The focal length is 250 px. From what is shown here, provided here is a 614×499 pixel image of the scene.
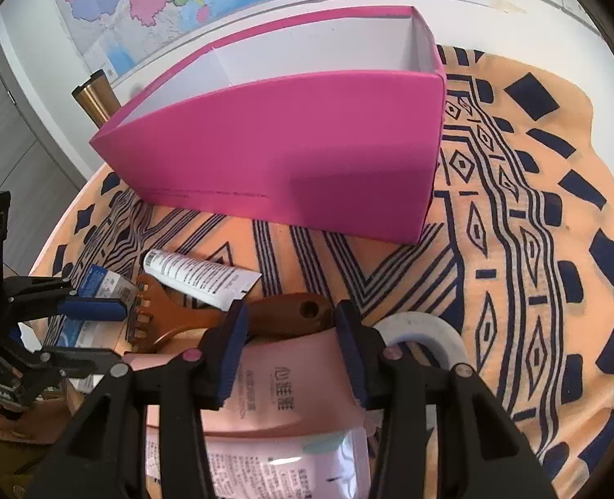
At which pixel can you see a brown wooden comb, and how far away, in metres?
(284, 310), 0.126 metres

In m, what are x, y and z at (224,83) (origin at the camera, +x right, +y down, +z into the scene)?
(-0.125, -0.260, 0.314)

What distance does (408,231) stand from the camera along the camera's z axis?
13.4 cm

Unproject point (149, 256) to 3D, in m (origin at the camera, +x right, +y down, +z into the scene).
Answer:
(-0.118, 0.006, 0.163)

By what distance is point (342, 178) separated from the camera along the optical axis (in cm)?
11.6

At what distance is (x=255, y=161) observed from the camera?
126 millimetres

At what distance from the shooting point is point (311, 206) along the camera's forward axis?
147 millimetres

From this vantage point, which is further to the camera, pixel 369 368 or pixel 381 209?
pixel 381 209

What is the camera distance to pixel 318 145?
0.337 feet

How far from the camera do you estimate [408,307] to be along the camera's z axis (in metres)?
0.12

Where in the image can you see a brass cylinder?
[95, 95]

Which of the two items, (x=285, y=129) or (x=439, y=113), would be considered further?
(x=285, y=129)

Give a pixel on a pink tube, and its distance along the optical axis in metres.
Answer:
(284, 388), 0.102 metres

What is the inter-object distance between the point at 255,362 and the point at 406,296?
3.39 inches

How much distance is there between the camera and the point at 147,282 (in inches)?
6.19

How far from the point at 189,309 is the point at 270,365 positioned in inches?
2.71

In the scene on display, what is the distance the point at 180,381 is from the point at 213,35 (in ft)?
1.54

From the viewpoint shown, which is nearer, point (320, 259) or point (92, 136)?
point (320, 259)

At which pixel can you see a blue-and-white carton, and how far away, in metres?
(105,285), 0.155 metres

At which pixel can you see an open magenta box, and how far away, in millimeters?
(293, 150), 111 millimeters

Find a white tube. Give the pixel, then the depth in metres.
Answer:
(199, 273), 0.150 metres

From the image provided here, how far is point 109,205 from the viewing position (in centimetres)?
27.8

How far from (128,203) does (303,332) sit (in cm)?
28.7
